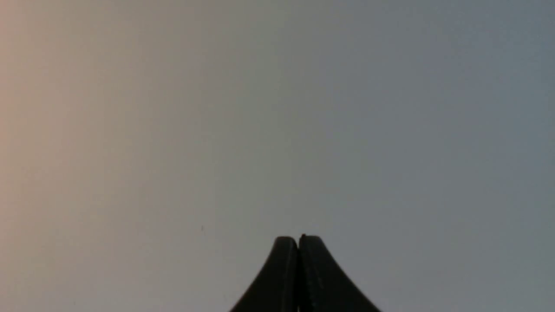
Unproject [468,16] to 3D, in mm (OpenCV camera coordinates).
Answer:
(148, -112, 307)

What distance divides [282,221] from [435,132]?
0.144 meters

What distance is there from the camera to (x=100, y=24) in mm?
347

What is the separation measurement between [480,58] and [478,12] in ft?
0.115

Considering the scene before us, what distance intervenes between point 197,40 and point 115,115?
98mm

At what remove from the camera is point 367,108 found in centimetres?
31.8

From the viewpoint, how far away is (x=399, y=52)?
314mm

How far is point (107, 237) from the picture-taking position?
1.161ft

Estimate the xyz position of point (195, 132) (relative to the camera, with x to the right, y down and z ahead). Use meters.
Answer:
(-0.071, -0.023, 0.338)

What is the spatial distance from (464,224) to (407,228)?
0.044m

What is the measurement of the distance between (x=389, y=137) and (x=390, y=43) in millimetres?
75

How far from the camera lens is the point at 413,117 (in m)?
0.315

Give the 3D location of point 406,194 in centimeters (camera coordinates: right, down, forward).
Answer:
(10.4, 2.8, 31.9)

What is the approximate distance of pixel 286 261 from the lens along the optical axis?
0.324 feet

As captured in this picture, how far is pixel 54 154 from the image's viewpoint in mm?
357

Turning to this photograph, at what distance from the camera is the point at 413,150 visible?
316 millimetres

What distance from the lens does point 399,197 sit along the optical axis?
31.9 cm

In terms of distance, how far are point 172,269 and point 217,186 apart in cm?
8.5
